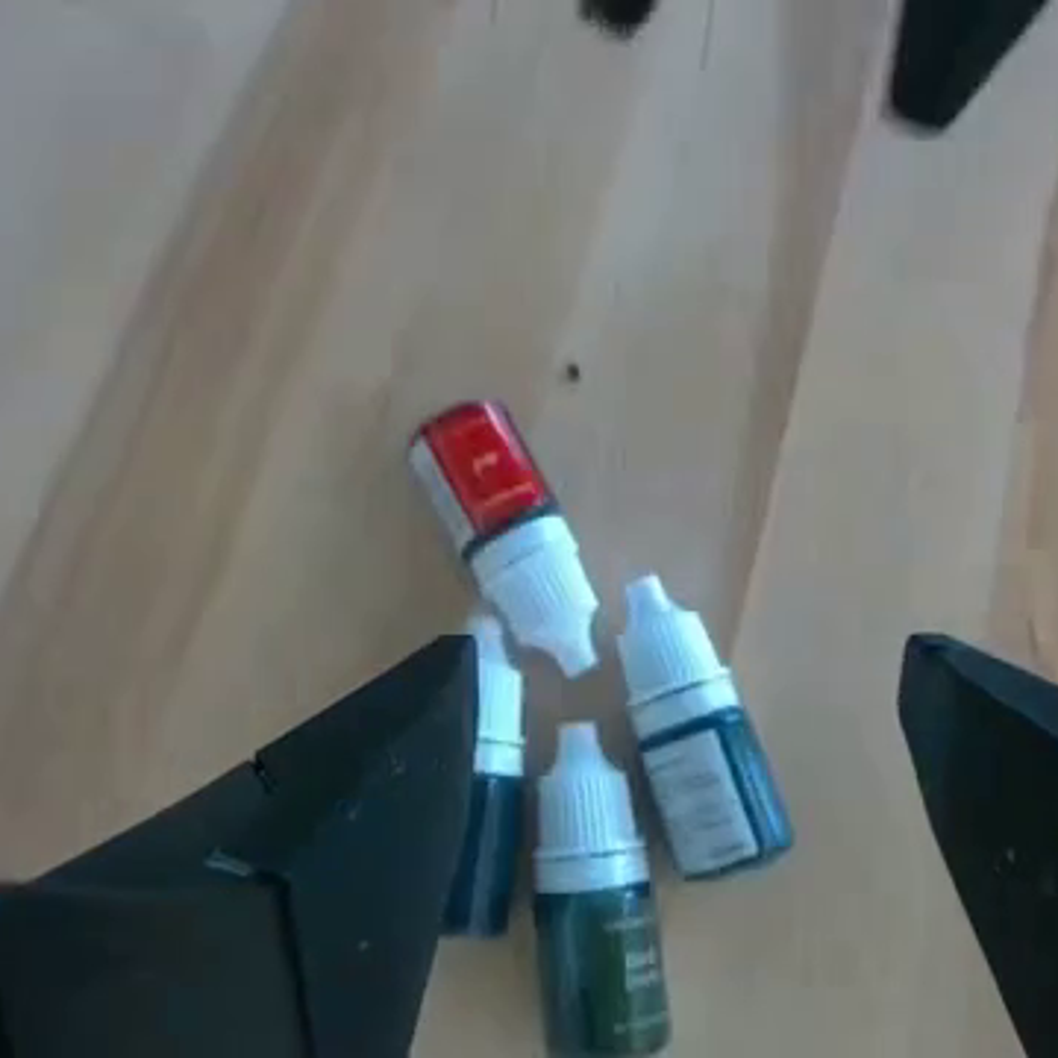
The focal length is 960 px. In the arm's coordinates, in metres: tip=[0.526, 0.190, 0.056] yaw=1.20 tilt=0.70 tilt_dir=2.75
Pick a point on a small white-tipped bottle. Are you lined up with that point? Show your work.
Small white-tipped bottle: pixel (700, 750)
Going straight down, the gripper lands at: (684, 741)
Gap right in the picture ≈ 0.003 m
Gap up in the picture ≈ -0.002 m
Picture right, in the arm's axes = (cos(yaw), sin(yaw)) = (cos(1.20), sin(1.20)) = (0.362, 0.932)
Picture up, in the arm's axes = (-sin(yaw), cos(yaw)) = (-0.932, 0.362)
Move = gap right * picture right + gap up * picture up = 0.003 * (0.362, 0.932) + (-0.002) * (-0.932, 0.362) = (0.003, 0.002) m
Target = tip + move = (0.526, 0.190) + (0.003, 0.002) = (0.529, 0.192) m
Length of the move = sqrt(0.003^2 + 0.002^2) = 0.004 m
Lined up (within 0.02 m)? 0.004 < 0.02, so yes
